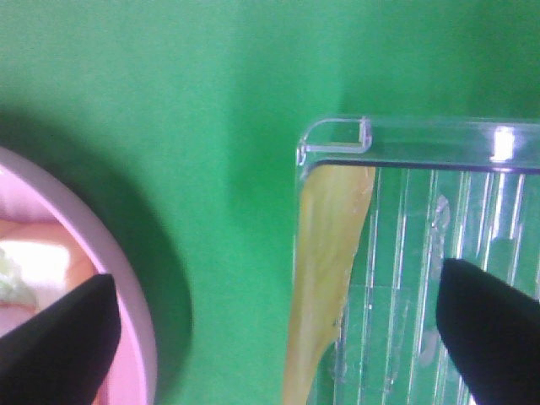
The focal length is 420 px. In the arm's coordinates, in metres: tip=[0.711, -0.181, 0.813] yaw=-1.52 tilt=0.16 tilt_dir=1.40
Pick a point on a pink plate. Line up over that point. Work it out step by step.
Pink plate: at (36, 189)
Going straight down, the gripper lands at: (291, 205)
Gap right in the picture ~ -0.100 m
Gap up in the picture ~ 0.011 m
Picture right, in the arm's axes = (cos(yaw), sin(yaw)) = (cos(-1.52), sin(-1.52)) = (0.051, -0.999)
Picture up, in the arm's axes = (-sin(yaw), cos(yaw)) = (0.999, 0.051)
Move = gap right * picture right + gap up * picture up = -0.100 * (0.051, -0.999) + 0.011 * (0.999, 0.051) = (0.006, 0.100) m
Goal = tip + move = (0.711, -0.181) + (0.006, 0.100) = (0.717, -0.081) m
Length of the move = sqrt(0.006**2 + 0.100**2) = 0.100 m
Lined up to begin with (within 0.02 m)? 0.100 >= 0.02, so no
